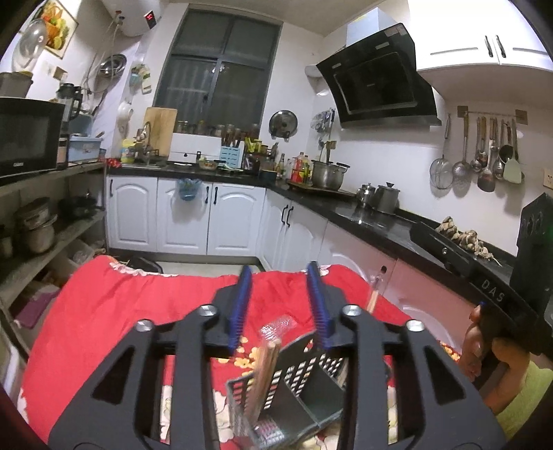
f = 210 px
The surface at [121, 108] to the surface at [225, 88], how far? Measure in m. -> 1.08 m.
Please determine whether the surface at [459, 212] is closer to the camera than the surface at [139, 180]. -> Yes.
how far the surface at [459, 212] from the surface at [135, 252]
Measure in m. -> 2.14 m.
